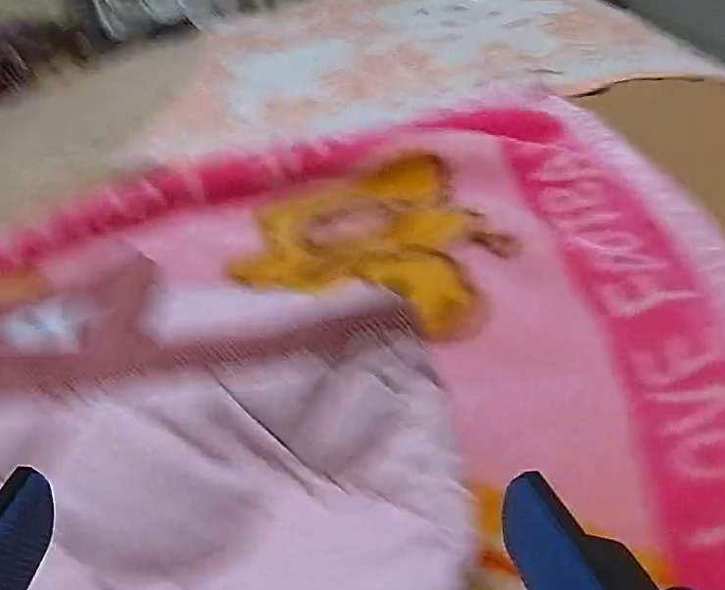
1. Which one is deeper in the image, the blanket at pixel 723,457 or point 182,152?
point 182,152
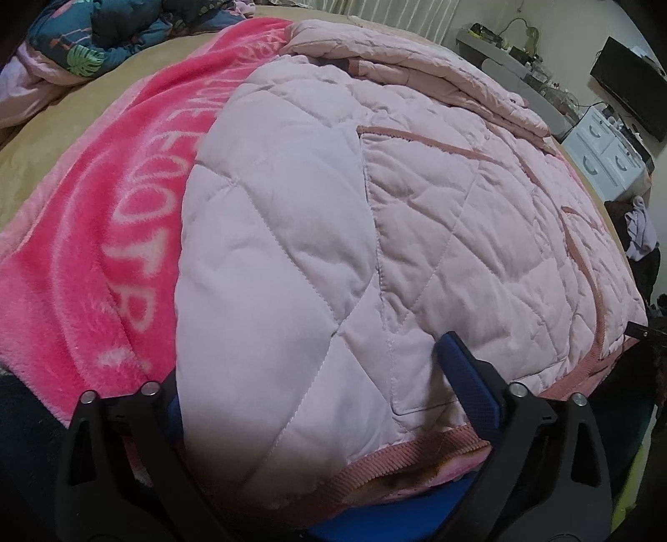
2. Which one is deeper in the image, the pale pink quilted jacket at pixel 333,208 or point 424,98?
point 424,98
